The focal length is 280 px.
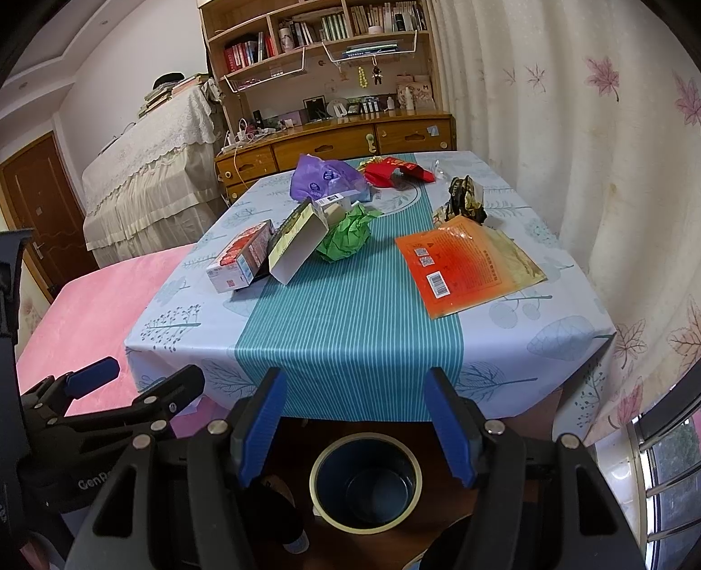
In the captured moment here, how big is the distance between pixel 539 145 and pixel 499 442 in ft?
1.83

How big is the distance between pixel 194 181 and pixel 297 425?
4.149ft

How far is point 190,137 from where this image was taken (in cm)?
115.3

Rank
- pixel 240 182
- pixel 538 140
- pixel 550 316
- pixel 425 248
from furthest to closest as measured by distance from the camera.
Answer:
pixel 240 182 > pixel 538 140 > pixel 425 248 > pixel 550 316

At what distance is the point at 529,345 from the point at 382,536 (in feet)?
2.29

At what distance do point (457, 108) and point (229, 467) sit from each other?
3.965 ft

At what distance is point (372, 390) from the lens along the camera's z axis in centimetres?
26.7

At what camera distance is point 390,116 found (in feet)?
3.42

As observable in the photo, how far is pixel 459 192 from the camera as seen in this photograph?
0.32m

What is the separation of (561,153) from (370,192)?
0.37 m

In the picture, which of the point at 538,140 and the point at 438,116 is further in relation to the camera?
the point at 438,116

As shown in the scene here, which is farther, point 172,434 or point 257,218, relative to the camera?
point 257,218

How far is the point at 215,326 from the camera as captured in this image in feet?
0.99

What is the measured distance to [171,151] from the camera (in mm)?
1168

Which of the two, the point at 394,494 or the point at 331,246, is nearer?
the point at 331,246

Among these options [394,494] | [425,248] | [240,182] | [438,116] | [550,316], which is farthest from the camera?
[240,182]

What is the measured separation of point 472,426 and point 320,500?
568 mm

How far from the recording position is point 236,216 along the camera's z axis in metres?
0.57

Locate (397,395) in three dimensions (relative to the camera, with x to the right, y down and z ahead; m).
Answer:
(0.049, 0.114, 0.268)

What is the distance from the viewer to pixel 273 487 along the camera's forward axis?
24.95 inches

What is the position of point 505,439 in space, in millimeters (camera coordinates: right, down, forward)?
(46, 45, 63)

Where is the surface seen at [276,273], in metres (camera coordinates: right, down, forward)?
(-0.088, -0.015, 0.321)

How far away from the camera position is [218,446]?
6.4 centimetres
